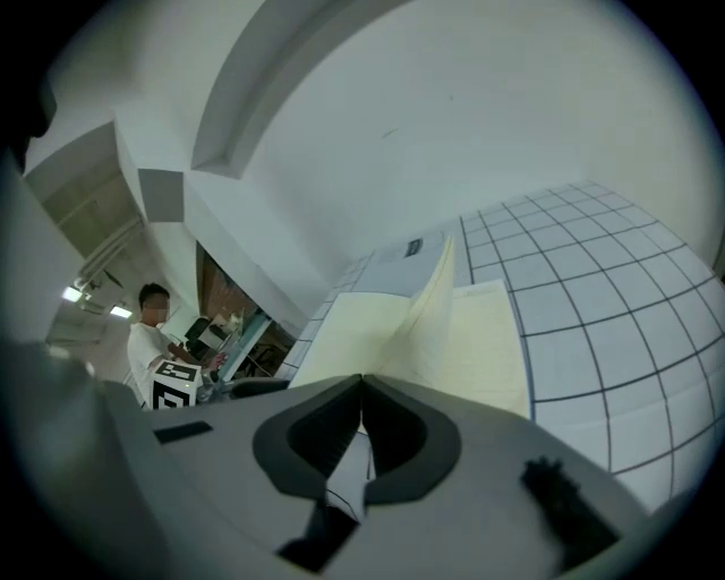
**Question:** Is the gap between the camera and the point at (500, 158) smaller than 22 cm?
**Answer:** No.

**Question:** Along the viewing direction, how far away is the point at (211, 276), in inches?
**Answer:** The point at (211, 276) sits about 53.4 in away.

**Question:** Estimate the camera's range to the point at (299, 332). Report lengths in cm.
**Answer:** Approximately 83.5 cm.

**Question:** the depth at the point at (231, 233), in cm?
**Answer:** About 49.4 cm.

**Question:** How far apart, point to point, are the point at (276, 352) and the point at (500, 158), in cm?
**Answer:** Looks like 277.3 cm.

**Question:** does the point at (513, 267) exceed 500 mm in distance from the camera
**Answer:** No.

